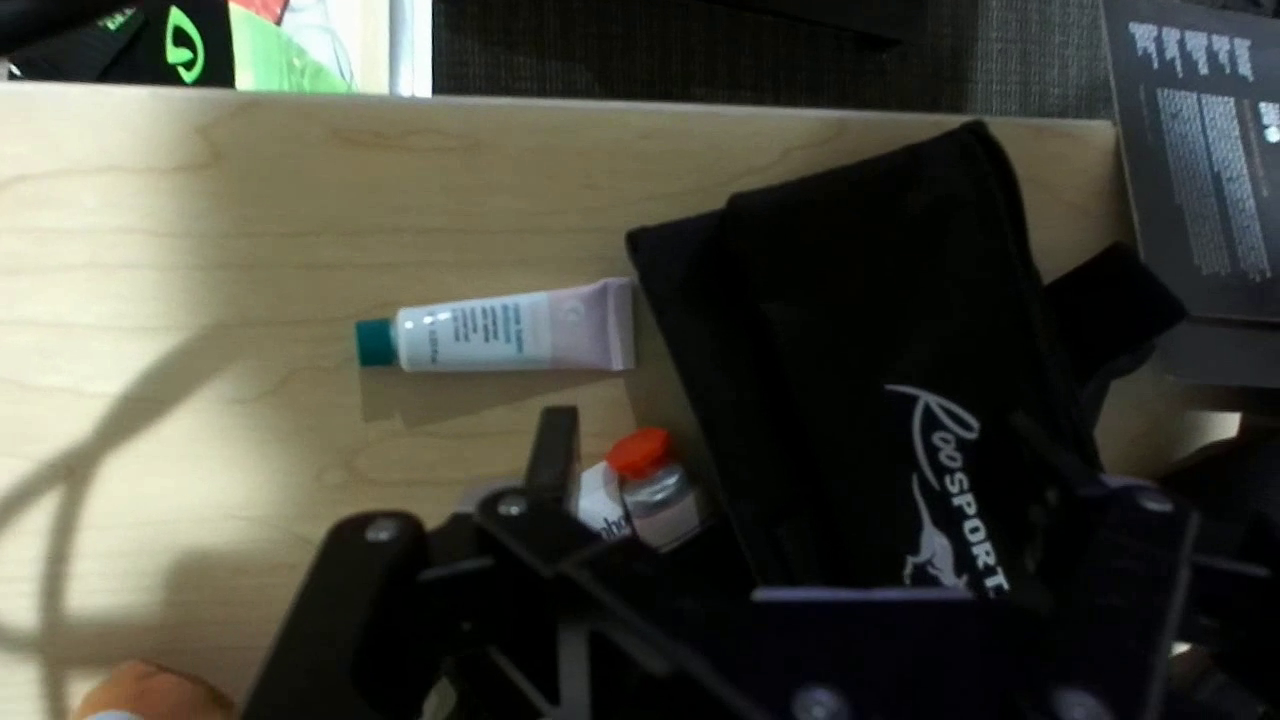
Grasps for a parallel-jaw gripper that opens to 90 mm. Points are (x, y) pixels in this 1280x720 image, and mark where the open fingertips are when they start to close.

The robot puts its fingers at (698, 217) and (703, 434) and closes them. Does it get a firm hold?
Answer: No

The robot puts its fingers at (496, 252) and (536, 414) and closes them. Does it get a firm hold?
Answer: Yes

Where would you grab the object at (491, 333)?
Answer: [[482, 254], [509, 414]]

